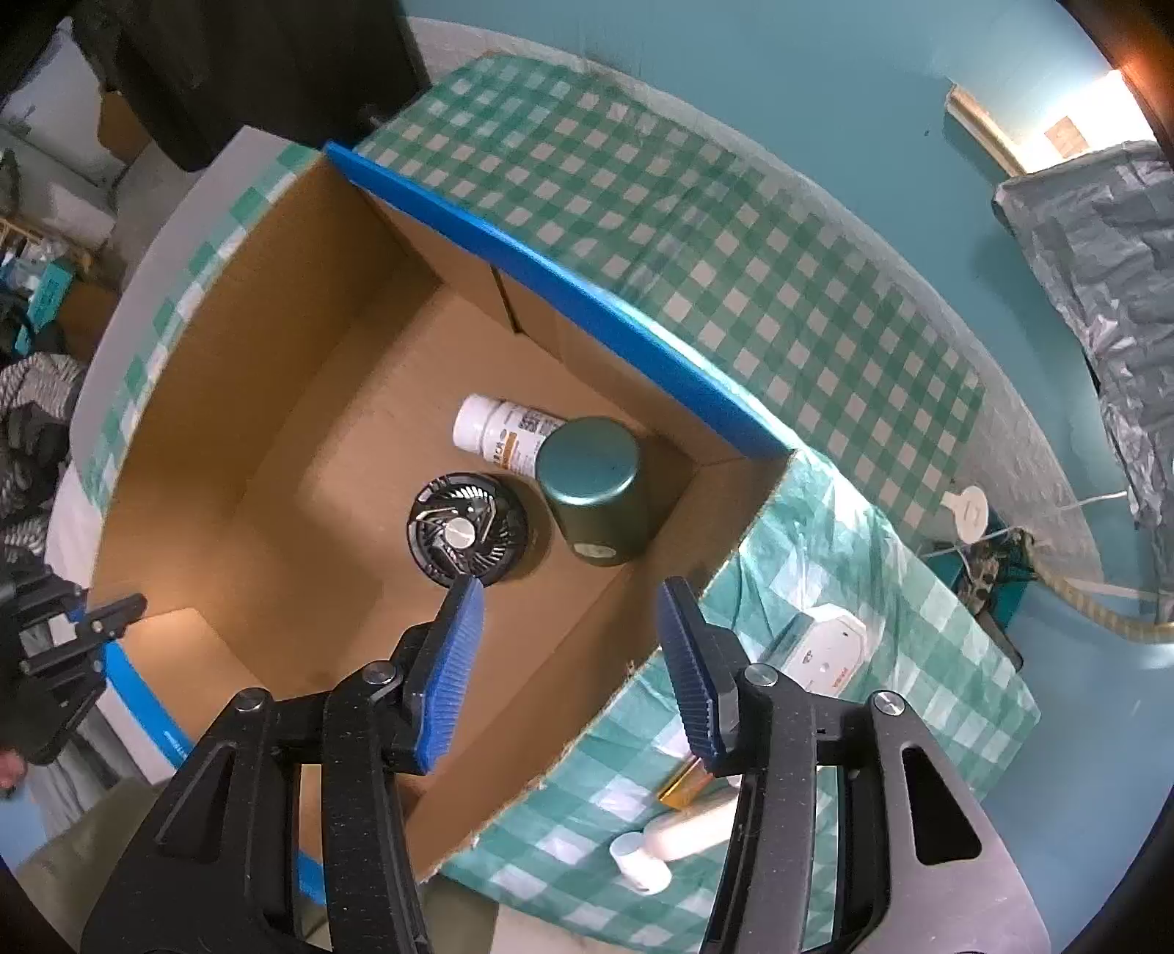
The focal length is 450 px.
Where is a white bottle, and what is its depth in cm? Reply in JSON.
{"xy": [495, 428], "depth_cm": 21.1}
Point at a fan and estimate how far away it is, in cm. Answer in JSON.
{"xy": [467, 525], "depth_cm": 21.2}
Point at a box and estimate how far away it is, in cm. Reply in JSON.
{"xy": [295, 422], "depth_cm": 24.7}
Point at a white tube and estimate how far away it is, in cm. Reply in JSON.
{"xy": [633, 859], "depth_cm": 20.8}
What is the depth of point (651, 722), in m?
0.23
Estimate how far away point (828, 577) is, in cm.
23.4
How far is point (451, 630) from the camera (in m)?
0.09
